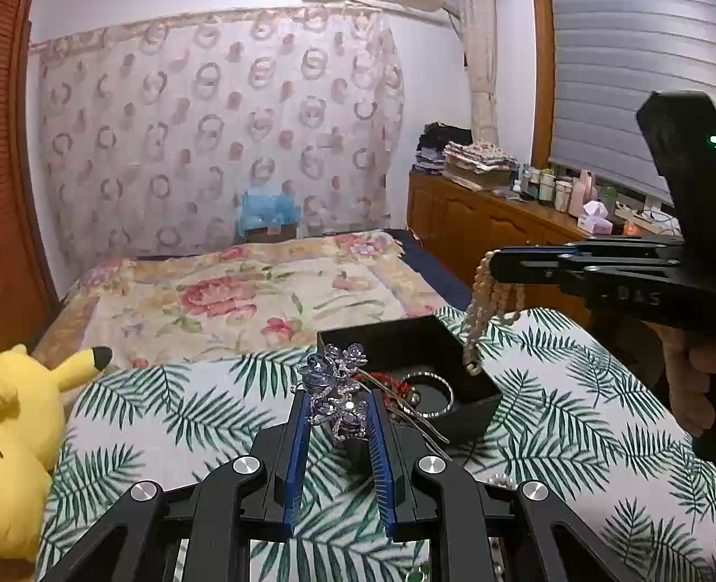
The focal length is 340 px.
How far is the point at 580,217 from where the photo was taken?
121.6cm

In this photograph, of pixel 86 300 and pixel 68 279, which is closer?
pixel 86 300

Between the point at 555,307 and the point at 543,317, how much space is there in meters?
1.05

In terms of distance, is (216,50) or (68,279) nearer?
(216,50)

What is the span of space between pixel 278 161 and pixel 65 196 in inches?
54.96

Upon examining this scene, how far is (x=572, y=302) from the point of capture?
1243mm

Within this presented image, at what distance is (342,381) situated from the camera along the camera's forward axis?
0.430 ft

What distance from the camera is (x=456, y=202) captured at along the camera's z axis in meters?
1.91

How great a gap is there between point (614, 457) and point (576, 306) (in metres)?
1.19

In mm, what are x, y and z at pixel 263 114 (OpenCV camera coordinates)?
(-550, -1075, 1802)

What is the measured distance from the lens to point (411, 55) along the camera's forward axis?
1.90m

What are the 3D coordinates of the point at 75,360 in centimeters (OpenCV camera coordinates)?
(-56.2, 12.7, 49.5)

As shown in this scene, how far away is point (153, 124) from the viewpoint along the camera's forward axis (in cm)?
154.0

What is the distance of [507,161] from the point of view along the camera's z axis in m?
1.70

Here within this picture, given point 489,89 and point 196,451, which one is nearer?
point 196,451

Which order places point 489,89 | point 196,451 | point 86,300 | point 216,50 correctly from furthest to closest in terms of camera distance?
point 489,89
point 216,50
point 86,300
point 196,451

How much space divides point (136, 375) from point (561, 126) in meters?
2.17

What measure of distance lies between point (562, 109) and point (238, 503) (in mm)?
2192

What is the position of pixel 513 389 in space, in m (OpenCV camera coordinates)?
(0.174, 0.105, 0.338)

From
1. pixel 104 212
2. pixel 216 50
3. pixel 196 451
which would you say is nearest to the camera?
pixel 196 451

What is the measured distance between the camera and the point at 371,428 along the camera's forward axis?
0.10 meters

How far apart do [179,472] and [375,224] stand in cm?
219.4

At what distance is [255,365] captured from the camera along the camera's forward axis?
35.1cm
